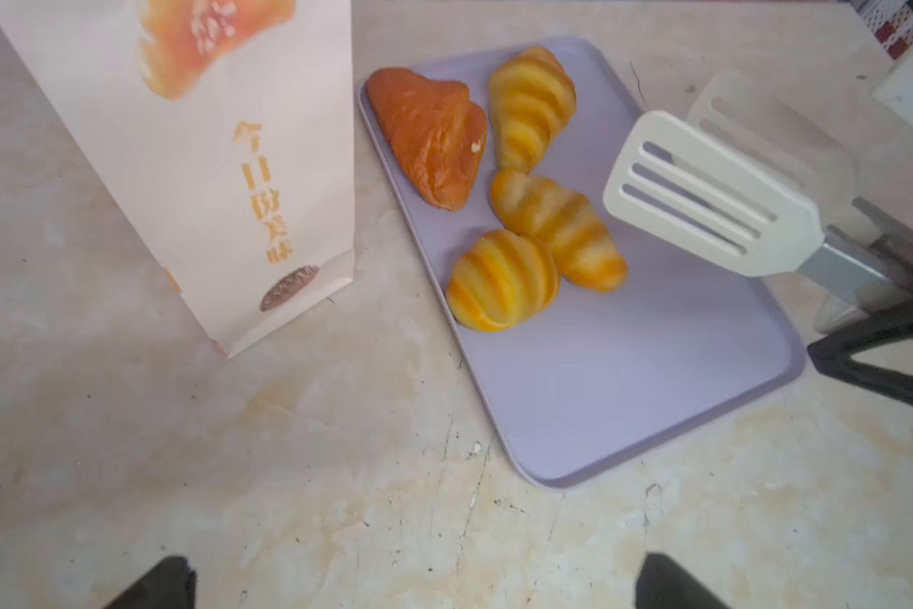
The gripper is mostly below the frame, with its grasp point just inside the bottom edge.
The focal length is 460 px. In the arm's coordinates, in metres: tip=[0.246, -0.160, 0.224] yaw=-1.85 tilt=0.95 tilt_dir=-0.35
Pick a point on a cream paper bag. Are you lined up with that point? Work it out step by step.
Cream paper bag: pixel (176, 30)
Going straight down, the gripper lands at: (373, 580)
Gap right in the image ≈ -0.075 m
Gap up in the image ≈ 0.147 m
Image right, in the arm's axes = (cos(yaw), sin(yaw)) = (cos(-1.85), sin(-1.85)) = (-0.276, -0.961)
Image up, in the arm's axes = (-sin(yaw), cos(yaw)) = (0.961, -0.276)
Move = gap right · image right + gap up · image up = -0.075 · (-0.276, -0.961) + 0.147 · (0.961, -0.276) = (0.162, 0.032) m
Goal = tip + move = (0.246, -0.160) + (0.162, 0.032) = (0.408, -0.128) m
Length of the move = √(0.162² + 0.032²) = 0.165 m
Lined up (within 0.02 m)? 0.165 ≥ 0.02, so no
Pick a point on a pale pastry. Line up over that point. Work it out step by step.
Pale pastry: pixel (550, 214)
Going straight down, the gripper lands at: (373, 580)
Gap right in the image ≈ 0.131 m
Gap up in the image ≈ 0.240 m
Image right, in the arm's axes = (cos(yaw), sin(yaw)) = (cos(-1.85), sin(-1.85)) = (-0.276, -0.961)
Image up, in the arm's axes = (-sin(yaw), cos(yaw)) = (0.961, -0.276)
Move = gap right · image right + gap up · image up = 0.131 · (-0.276, -0.961) + 0.240 · (0.961, -0.276) = (0.194, -0.192) m
Goal = tip + move = (0.246, -0.160) + (0.194, -0.192) = (0.440, -0.352) m
Length of the move = √(0.194² + (-0.192)²) = 0.273 m
Lined up before moving (within 0.02 m)? 0.273 ≥ 0.02, so no
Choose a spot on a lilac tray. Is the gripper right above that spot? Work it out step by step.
Lilac tray: pixel (632, 364)
Going straight down, the gripper lands at: (373, 580)
Gap right in the image ≈ 0.195 m
Gap up in the image ≈ 0.138 m
Image right, in the arm's axes = (cos(yaw), sin(yaw)) = (cos(-1.85), sin(-1.85)) = (-0.276, -0.961)
Image up, in the arm's axes = (-sin(yaw), cos(yaw)) = (0.961, -0.276)
Move = gap right · image right + gap up · image up = 0.195 · (-0.276, -0.961) + 0.138 · (0.961, -0.276) = (0.079, -0.225) m
Goal = tip + move = (0.246, -0.160) + (0.079, -0.225) = (0.325, -0.385) m
Length of the move = √(0.079² + (-0.225)²) = 0.238 m
Lined up (within 0.02 m)? 0.238 ≥ 0.02, so no
